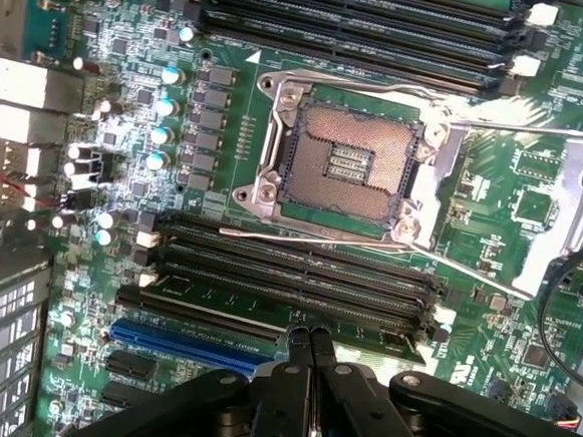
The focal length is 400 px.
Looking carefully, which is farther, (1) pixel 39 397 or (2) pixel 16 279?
(1) pixel 39 397

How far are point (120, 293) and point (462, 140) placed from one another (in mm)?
181

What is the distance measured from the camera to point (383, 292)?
199 millimetres

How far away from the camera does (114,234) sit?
8.07 inches

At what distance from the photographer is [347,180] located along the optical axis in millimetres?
193

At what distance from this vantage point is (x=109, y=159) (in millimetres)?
197

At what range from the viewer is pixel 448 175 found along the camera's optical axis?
178 mm

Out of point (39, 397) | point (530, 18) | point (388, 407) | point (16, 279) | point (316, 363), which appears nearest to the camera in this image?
point (388, 407)

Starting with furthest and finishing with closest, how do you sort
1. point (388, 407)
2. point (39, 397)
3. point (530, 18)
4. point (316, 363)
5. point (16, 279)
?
point (39, 397) → point (16, 279) → point (530, 18) → point (316, 363) → point (388, 407)

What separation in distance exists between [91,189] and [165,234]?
4.8 cm

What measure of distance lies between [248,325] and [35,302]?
11.6 cm

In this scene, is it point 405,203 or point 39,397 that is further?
point 39,397

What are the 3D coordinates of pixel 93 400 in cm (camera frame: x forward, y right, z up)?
(22.6, -11.7, -10.8)

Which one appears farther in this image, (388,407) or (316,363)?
(316,363)

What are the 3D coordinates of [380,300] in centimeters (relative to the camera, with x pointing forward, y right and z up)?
(20.3, 4.6, -4.2)

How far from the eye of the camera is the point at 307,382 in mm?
100

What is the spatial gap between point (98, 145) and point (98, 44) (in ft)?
0.161

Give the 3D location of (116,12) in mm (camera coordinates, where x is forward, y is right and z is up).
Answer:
(188, -84, 100)

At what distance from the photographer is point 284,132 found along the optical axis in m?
0.191

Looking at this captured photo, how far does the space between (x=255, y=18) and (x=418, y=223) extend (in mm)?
122

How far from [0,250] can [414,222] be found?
20.7cm

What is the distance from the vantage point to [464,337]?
205mm

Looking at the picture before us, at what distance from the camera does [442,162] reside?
0.592 ft
